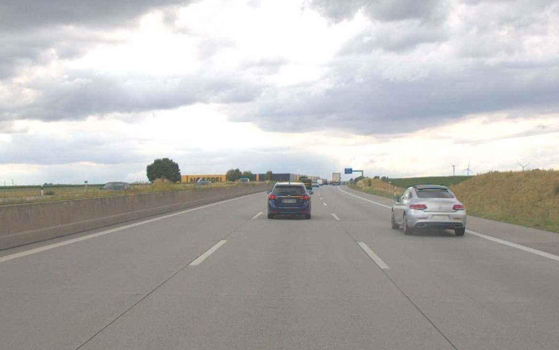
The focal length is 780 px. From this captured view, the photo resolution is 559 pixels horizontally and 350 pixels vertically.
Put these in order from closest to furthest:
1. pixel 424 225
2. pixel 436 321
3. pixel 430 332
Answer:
pixel 430 332
pixel 436 321
pixel 424 225

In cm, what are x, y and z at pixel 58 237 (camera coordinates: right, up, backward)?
(-575, -154, -2057)

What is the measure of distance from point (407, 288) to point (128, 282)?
13.6 ft

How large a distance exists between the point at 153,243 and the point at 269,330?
11251mm

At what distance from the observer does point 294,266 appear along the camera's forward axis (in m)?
14.2

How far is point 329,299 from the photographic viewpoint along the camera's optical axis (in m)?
10.2

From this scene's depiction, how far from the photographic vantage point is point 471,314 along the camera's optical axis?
9007 mm

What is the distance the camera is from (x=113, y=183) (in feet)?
117

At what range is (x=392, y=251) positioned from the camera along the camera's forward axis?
17.4 meters

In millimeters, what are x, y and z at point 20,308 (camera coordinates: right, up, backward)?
(-3098, -1527, -9459)

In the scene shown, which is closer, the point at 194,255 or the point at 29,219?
the point at 194,255

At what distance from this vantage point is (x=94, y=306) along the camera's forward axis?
9502mm

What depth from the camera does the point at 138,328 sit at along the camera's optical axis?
27.0 feet

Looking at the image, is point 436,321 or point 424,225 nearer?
point 436,321

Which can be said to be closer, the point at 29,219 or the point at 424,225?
the point at 29,219

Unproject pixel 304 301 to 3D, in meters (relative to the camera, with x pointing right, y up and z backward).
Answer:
(0.33, -1.56, -10.06)

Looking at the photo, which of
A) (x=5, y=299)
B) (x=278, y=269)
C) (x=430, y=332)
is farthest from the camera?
(x=278, y=269)

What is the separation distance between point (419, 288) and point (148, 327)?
452 cm

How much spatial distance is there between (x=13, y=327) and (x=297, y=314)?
3078 millimetres

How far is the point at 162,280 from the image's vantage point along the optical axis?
12.1m

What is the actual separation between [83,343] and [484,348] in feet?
12.4

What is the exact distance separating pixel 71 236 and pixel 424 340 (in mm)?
15308

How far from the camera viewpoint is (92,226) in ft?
78.6
